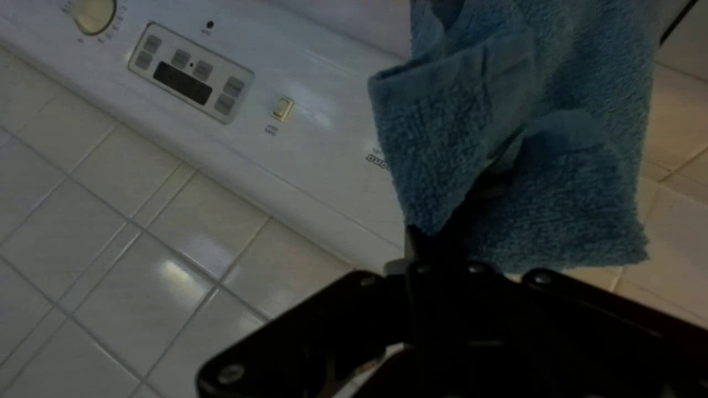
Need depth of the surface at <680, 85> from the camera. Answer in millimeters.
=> 329 mm
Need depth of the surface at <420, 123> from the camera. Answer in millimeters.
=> 144 mm
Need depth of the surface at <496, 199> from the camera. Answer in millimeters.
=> 159 mm
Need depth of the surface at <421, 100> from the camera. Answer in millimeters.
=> 142 mm
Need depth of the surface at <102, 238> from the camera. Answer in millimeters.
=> 441 mm
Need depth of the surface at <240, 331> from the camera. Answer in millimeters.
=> 388 mm
